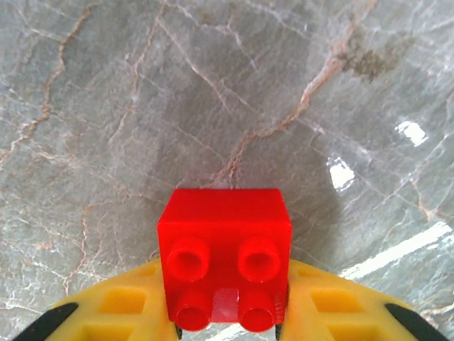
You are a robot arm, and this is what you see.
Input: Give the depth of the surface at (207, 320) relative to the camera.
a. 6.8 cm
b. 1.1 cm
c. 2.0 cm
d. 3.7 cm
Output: a
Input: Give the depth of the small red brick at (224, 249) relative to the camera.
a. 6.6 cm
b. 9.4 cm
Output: a
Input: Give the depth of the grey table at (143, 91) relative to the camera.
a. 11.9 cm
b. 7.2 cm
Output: b
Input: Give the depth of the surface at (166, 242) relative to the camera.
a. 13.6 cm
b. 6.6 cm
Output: b
